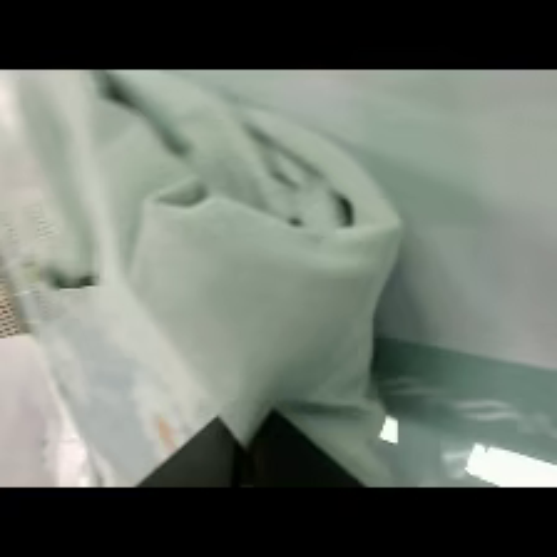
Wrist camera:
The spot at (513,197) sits 158 millimetres from the camera.
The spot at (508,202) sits 160 millimetres from the camera.
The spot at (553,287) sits 160 millimetres from the camera.
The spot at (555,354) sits 168 millimetres from the camera.
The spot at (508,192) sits 159 millimetres from the camera.
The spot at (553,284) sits 159 millimetres from the camera.
